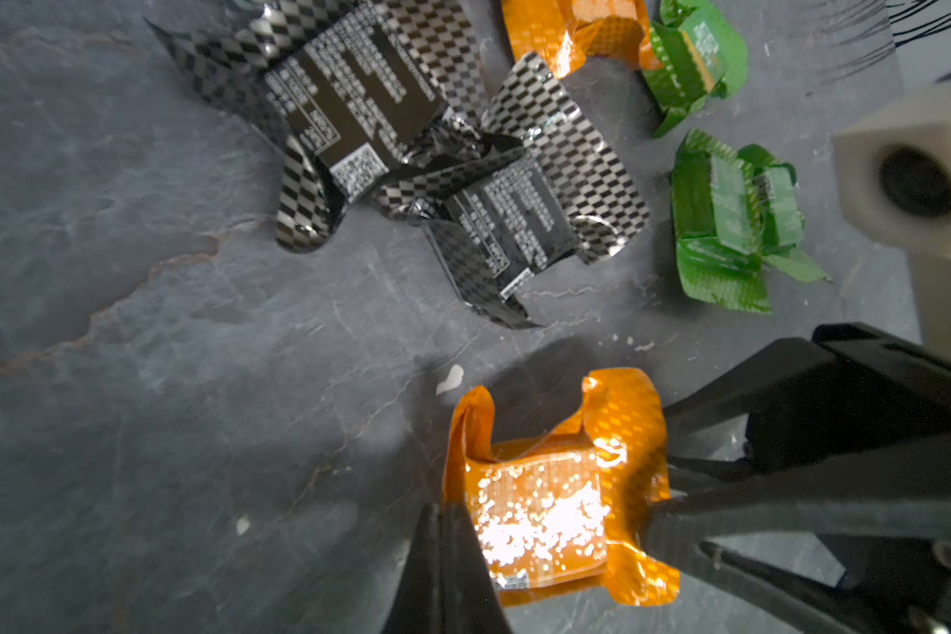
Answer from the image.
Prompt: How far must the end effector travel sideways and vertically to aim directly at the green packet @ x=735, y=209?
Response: Needs 14.0 centimeters to the right and 5.1 centimeters up to point at the green packet @ x=735, y=209.

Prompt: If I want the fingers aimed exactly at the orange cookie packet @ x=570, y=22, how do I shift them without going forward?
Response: Approximately 4.9 centimeters to the right and 11.8 centimeters up.

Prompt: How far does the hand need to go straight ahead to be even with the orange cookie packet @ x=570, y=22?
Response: Close to 10.8 centimeters.

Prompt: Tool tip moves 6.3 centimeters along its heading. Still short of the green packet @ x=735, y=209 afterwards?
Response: yep

